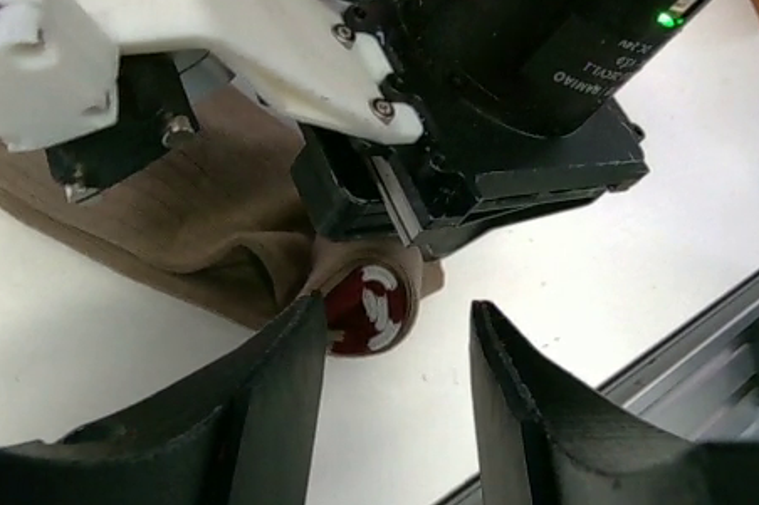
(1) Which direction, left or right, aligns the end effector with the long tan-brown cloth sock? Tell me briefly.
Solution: The long tan-brown cloth sock? left.
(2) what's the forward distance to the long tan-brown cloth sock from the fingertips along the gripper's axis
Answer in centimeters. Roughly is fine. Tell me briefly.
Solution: Something like 4 cm.
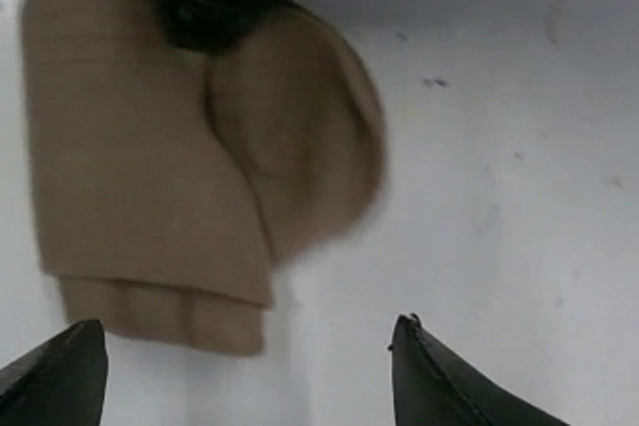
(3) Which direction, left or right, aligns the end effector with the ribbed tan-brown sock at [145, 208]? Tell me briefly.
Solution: The ribbed tan-brown sock at [145, 208]? left.
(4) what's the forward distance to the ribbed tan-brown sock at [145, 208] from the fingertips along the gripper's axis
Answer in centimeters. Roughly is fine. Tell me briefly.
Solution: Something like 4 cm.
